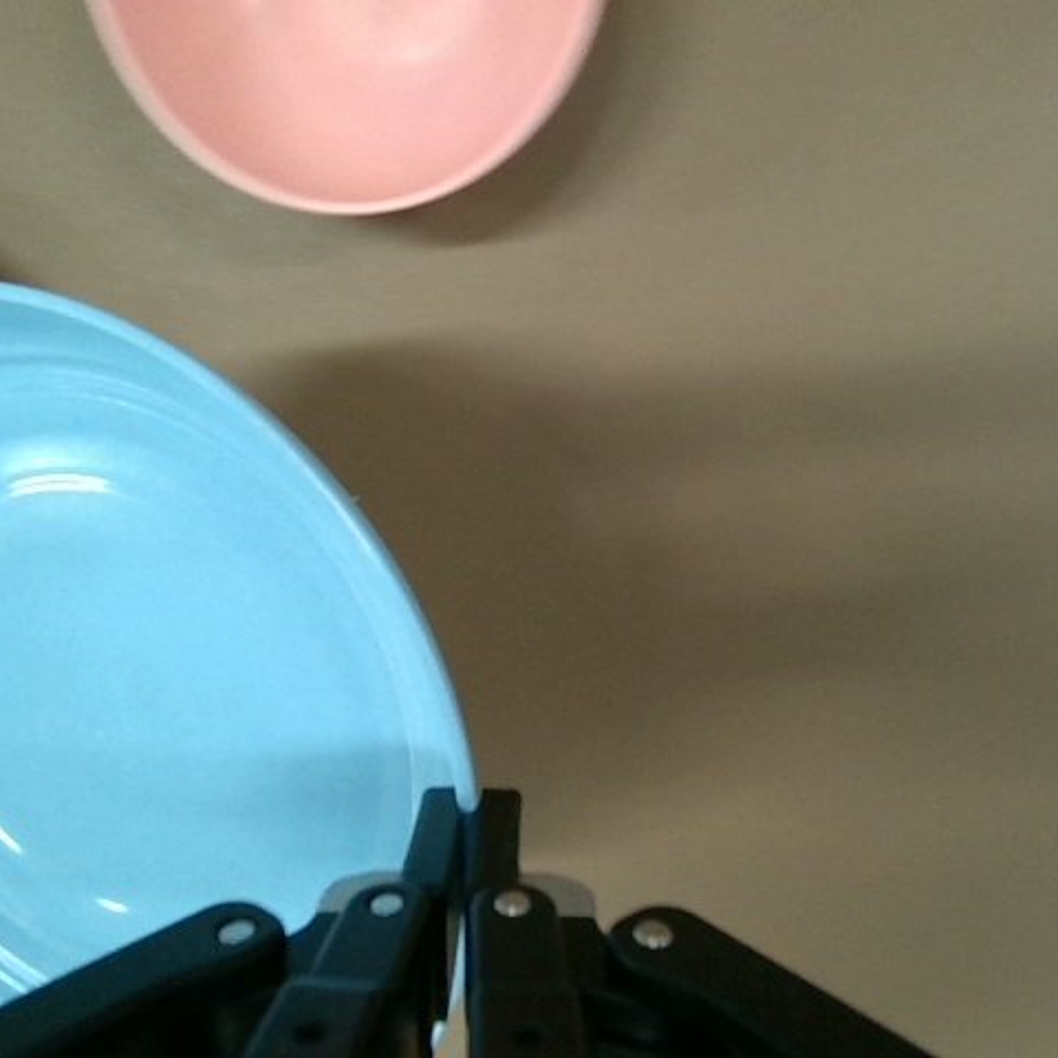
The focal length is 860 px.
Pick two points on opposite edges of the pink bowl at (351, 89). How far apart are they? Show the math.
True size ≈ 11.2 cm
Opposite edges: (142, 108), (556, 108)
Apparent size = 556 − 142 = 414 px
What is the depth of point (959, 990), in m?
0.354
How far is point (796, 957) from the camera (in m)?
0.353
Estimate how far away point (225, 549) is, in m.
0.163
